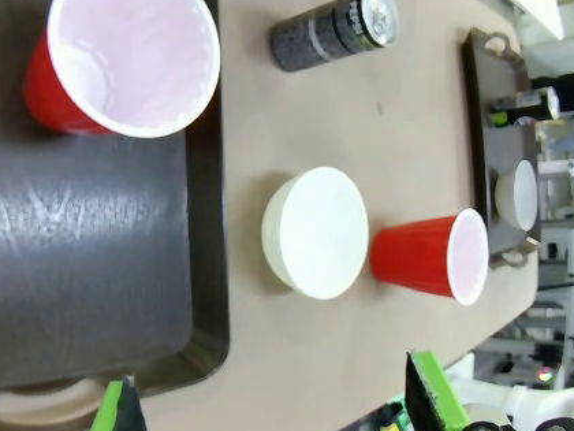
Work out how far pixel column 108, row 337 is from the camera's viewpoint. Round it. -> 35 centimetres from the camera.
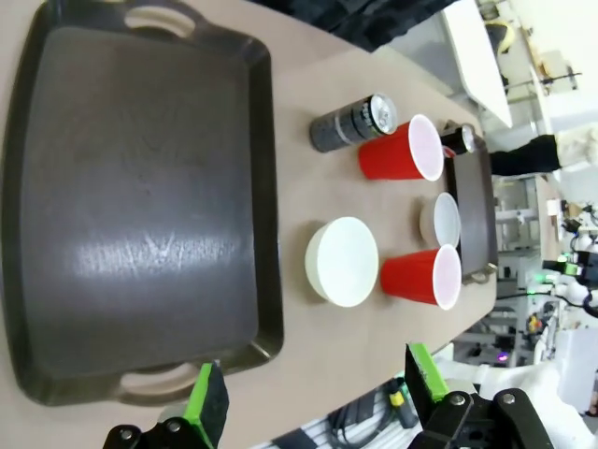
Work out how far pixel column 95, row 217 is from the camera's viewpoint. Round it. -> 28 centimetres from the camera.
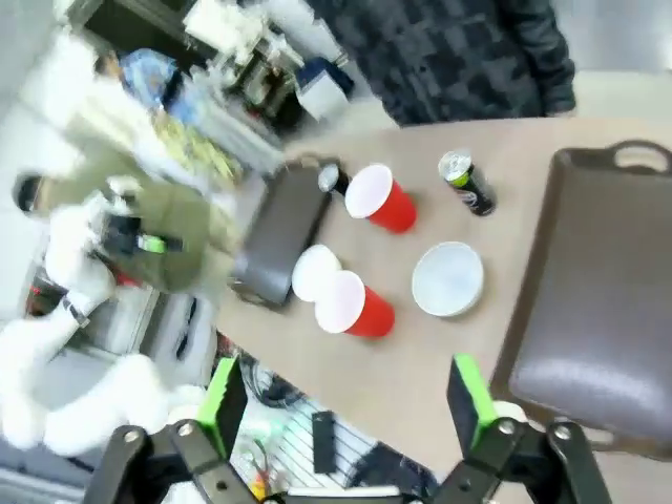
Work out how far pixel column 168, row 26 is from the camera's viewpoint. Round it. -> 324 centimetres from the camera.
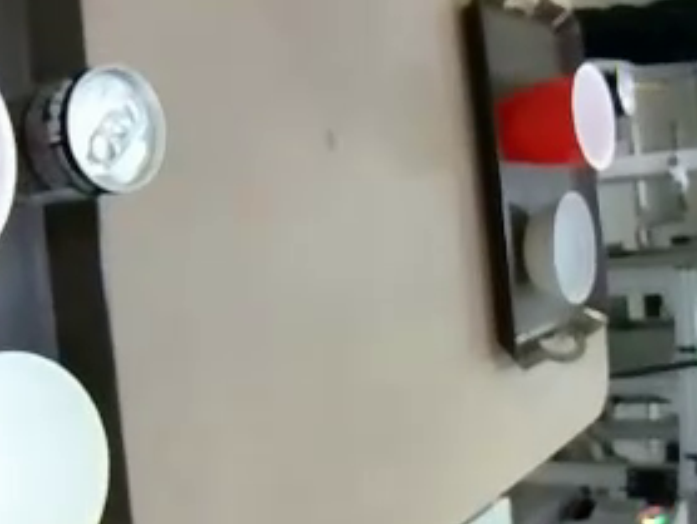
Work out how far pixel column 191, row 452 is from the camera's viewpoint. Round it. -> 57 centimetres from the camera.
